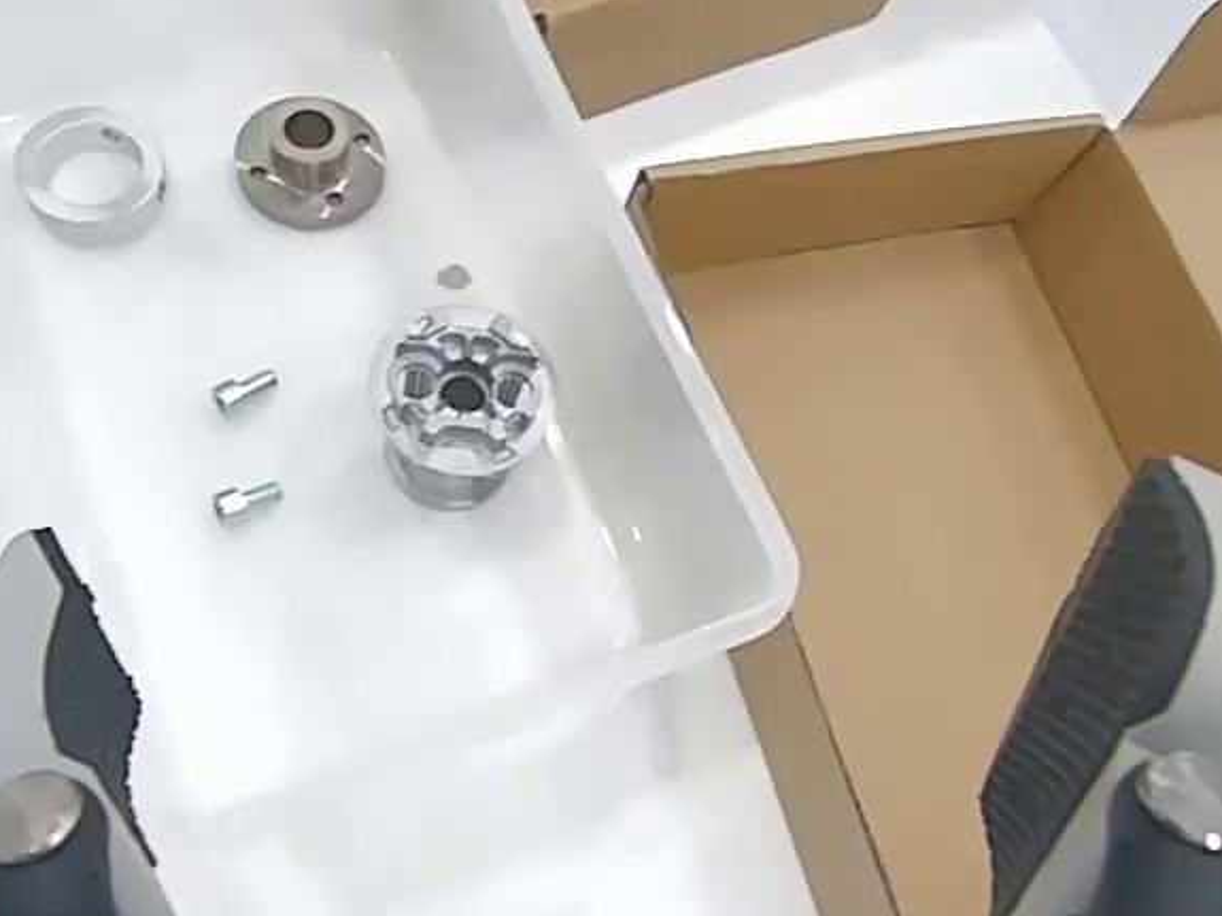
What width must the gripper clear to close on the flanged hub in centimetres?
~5.5 cm.
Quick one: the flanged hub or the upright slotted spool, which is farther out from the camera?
The flanged hub.
